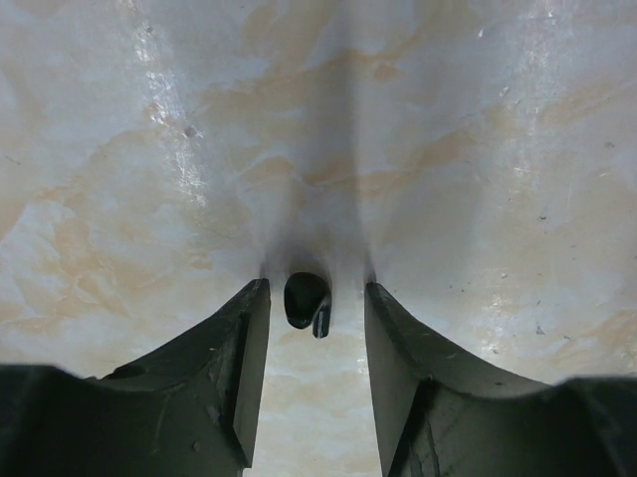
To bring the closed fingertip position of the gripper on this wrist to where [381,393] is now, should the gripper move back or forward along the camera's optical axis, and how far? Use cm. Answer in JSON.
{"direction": "back", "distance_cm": 4.2}

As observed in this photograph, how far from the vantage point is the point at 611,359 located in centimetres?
16.4

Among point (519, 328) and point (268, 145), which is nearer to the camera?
point (268, 145)

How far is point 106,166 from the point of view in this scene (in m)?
0.128

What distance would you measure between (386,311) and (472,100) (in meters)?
0.059

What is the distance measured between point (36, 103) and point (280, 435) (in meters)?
0.174

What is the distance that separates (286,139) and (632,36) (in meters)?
0.087

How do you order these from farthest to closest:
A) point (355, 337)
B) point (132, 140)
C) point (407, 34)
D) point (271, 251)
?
1. point (355, 337)
2. point (271, 251)
3. point (132, 140)
4. point (407, 34)

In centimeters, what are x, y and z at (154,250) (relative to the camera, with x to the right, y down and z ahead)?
(-5.6, 0.4, 14.6)

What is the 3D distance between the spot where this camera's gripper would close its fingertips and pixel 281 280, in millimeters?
12

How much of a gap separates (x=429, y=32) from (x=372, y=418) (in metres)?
0.163

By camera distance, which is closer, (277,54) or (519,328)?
(277,54)

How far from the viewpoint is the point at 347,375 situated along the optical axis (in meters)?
0.179

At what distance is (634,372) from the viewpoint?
0.168 meters

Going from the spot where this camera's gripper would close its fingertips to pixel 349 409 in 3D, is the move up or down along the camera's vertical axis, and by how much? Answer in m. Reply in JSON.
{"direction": "down", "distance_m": 0.058}

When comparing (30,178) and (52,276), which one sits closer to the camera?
(30,178)

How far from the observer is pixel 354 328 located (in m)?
0.163

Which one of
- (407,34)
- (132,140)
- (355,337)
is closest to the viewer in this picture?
(407,34)

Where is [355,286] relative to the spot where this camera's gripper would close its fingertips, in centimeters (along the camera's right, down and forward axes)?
(1.5, -0.3, 0.1)

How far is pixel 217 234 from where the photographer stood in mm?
141

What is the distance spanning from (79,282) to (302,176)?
0.314ft

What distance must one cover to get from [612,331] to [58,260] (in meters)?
0.201

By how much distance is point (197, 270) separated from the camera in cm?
15.0

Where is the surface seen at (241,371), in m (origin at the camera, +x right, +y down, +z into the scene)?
(-0.017, 0.029, 0.094)

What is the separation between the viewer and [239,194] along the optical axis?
13.1cm

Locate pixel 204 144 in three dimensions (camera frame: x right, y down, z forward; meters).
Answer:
(-0.033, -0.027, 0.123)

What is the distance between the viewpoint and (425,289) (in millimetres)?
149
